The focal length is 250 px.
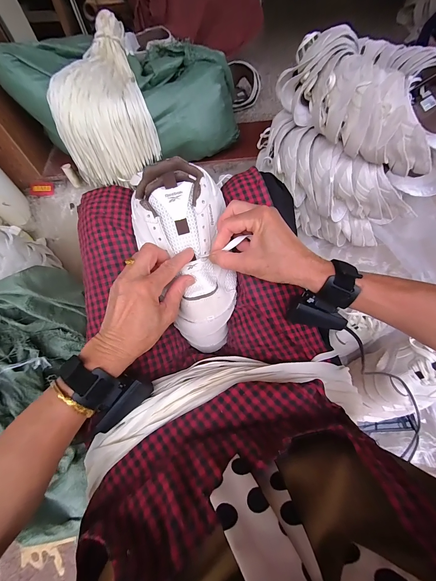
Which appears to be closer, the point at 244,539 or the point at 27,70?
the point at 244,539

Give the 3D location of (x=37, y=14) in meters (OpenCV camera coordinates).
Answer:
(-0.737, -1.126, 1.039)

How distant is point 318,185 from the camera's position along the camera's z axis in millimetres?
663

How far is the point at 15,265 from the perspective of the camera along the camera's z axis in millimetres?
599

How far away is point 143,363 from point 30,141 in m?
0.993

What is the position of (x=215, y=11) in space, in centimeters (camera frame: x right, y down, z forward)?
(-1.0, -99.7, 91.0)

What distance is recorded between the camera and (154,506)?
0.194m

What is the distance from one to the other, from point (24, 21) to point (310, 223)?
127.1 cm

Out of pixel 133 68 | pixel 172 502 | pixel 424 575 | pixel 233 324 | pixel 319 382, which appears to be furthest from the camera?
pixel 133 68

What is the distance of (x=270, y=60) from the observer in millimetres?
1200

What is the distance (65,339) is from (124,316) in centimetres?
38.8

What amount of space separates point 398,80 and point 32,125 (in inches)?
43.11

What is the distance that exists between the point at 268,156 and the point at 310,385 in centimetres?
66.4

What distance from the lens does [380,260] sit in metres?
0.779

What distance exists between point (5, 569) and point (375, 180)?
123.5 cm

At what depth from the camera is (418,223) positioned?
760 mm

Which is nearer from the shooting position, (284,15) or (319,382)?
(319,382)

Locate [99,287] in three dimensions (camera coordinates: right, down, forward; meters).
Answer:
(-0.162, -0.004, 0.347)

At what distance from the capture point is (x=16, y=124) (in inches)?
32.67

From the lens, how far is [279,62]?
3.876 ft

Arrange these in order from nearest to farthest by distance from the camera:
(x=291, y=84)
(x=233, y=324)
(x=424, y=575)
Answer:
(x=424, y=575)
(x=233, y=324)
(x=291, y=84)

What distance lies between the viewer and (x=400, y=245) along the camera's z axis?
2.500ft

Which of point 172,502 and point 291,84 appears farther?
point 291,84
